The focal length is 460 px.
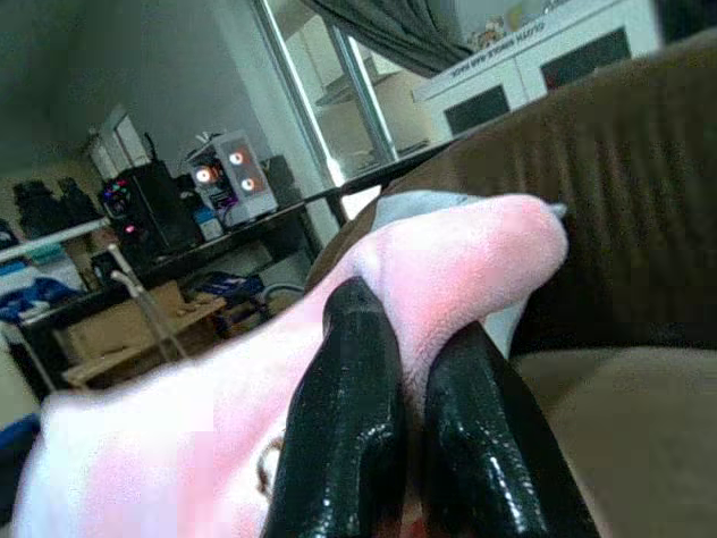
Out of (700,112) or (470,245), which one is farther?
(700,112)

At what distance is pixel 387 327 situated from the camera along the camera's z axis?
0.230 feet

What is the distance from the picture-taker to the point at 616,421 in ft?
1.53

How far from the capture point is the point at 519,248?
76 mm

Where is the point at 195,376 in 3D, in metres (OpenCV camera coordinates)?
(-0.046, 0.031, 0.131)

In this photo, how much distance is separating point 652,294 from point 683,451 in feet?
0.72

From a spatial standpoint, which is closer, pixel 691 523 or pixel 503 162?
pixel 691 523

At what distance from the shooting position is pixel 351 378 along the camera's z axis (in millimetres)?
62

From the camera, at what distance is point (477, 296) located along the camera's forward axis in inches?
2.84

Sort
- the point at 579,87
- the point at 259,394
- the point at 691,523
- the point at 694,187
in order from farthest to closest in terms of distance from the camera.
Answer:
the point at 579,87
the point at 694,187
the point at 691,523
the point at 259,394

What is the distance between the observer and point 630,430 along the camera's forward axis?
44.7 centimetres

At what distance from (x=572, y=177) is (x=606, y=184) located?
1.81 inches

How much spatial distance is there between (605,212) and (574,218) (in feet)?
0.12

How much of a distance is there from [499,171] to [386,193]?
0.18m

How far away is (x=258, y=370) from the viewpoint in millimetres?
117

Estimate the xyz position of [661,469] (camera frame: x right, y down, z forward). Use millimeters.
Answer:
(258, 170, 393)

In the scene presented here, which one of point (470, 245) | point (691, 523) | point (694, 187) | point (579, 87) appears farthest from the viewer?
point (579, 87)

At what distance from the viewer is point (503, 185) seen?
697 millimetres

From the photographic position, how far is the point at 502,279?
0.07 metres

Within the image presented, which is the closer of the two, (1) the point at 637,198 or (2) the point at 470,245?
(2) the point at 470,245

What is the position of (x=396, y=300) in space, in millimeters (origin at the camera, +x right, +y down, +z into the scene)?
(6, 5, 73)
